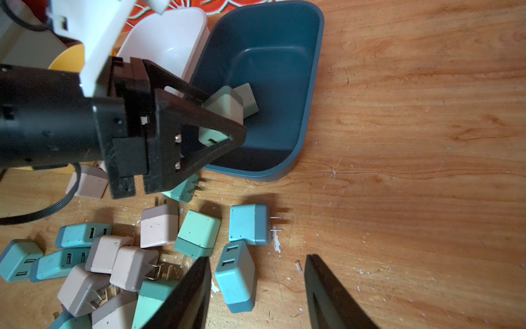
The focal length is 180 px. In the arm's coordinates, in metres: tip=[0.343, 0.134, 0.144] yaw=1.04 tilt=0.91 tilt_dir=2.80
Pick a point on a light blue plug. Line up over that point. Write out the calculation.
Light blue plug: pixel (236, 276)
Spot straight below the gripper: (285, 256)
Gap right in the picture ≈ -0.039 m
Gap up in the picture ≈ -0.014 m
Picture right, in the arm's axes = (cos(yaw), sin(yaw)) = (cos(1.04), sin(1.04)) = (0.506, 0.862)
Picture up, in the arm's axes = (-sin(yaw), cos(yaw)) = (-0.862, 0.506)
Move = gap right × picture right + gap up × picture up = -0.039 × (0.506, 0.862) + (-0.014) × (-0.862, 0.506) = (-0.008, -0.041) m
New position = tip + move = (0.343, 0.134) + (-0.008, -0.041) = (0.335, 0.093) m
Distance to move = √((-0.008)² + (-0.041)²) = 0.042 m
Lined up before the move (within 0.02 m)? 0.042 ≥ 0.02, so no
